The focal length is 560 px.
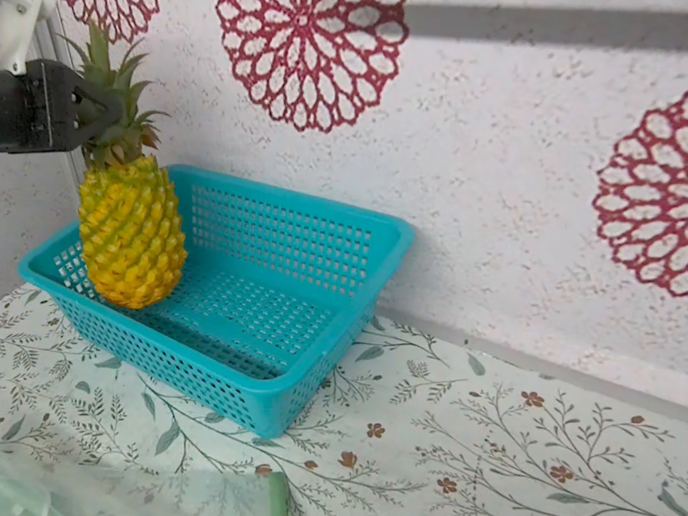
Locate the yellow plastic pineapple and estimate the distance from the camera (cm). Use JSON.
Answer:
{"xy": [132, 232], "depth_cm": 53.5}

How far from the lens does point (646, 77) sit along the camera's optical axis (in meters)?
0.491

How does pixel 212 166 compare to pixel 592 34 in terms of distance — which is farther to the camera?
pixel 212 166

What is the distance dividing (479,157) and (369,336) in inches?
7.76

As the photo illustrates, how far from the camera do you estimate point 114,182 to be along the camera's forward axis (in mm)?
521

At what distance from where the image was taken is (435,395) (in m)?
0.560

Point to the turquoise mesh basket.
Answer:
[292,358]

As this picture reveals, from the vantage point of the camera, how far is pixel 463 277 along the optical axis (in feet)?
2.088

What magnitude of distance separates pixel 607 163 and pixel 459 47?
0.151m

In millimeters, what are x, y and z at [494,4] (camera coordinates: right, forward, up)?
(112, 506, 186)

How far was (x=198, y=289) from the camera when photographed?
0.680 m

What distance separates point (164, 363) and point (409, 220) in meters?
0.297

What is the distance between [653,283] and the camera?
22.07 inches

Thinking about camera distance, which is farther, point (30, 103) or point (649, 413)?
point (649, 413)

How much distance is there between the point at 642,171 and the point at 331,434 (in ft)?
1.064

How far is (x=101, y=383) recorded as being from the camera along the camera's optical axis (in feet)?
1.820

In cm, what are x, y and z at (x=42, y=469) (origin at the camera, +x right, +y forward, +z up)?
(-28.4, 46.7, -18.6)

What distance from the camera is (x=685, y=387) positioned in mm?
585
